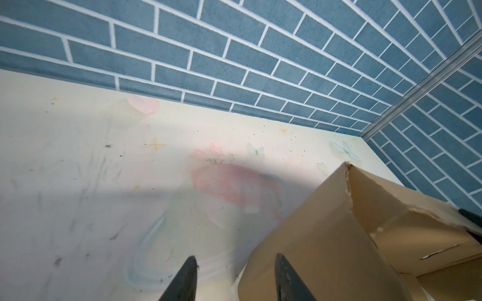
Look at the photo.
From which side should air be blown at the yellow cross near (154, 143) to move it away from the photo's middle, right or left?
Answer: right
Where should a highlight box go to cover the pink heart, left or right?
Answer: left
